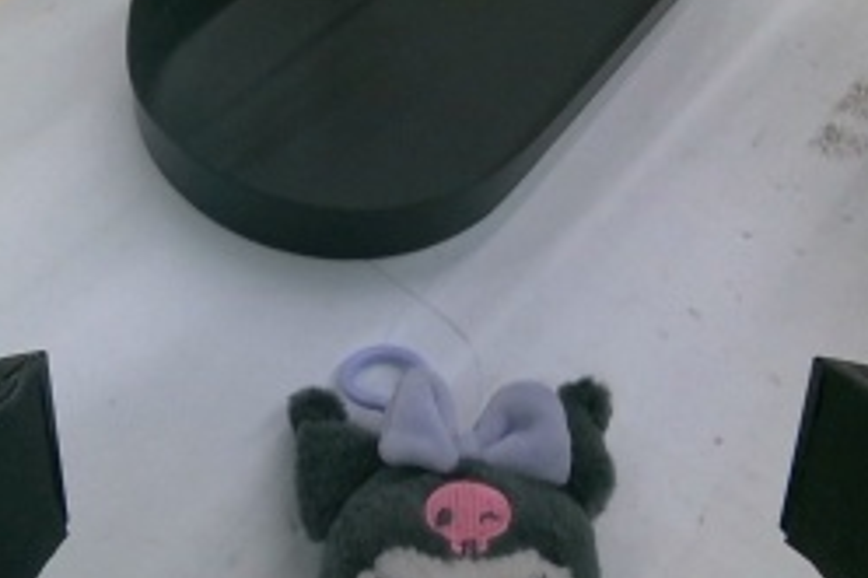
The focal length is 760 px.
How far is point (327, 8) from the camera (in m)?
0.30
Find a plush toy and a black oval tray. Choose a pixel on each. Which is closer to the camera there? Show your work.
Plush toy: at (453, 509), depth ≈ 17.1 cm
Black oval tray: at (369, 64), depth ≈ 29.0 cm
Comparison: 17.1 < 29.0
Answer: plush toy
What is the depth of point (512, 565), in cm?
16.1
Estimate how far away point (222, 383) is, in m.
0.23
